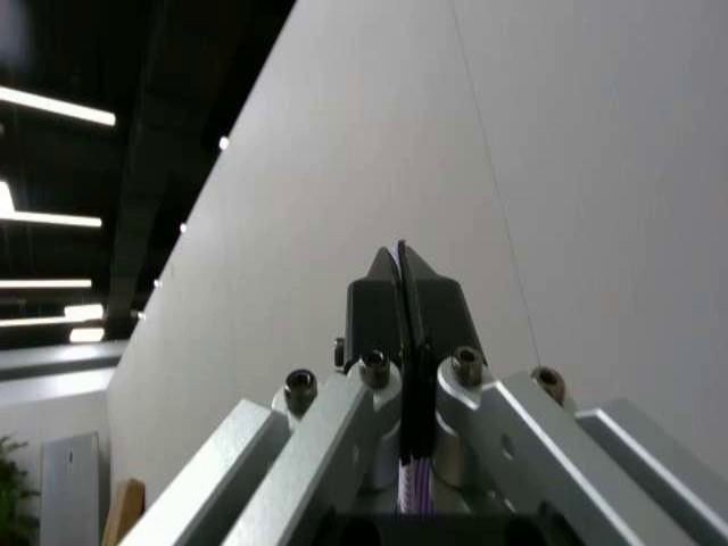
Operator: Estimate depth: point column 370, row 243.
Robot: Depth: 78.3cm.
